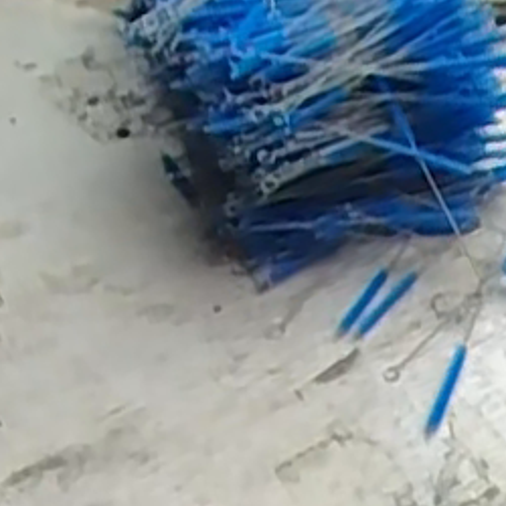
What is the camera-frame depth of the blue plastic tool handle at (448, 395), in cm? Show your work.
Edges: (465, 345), (427, 436)
Actual span across the view ≈ 4.4 cm
Span in the image = √((465 - 427)² + (436 - 345)²) = 99 px
Focal length ≈ 1180 px
Distance = focal length · actual span / span in the image = 1180 · 4.4 / 99 = 52.4 cm
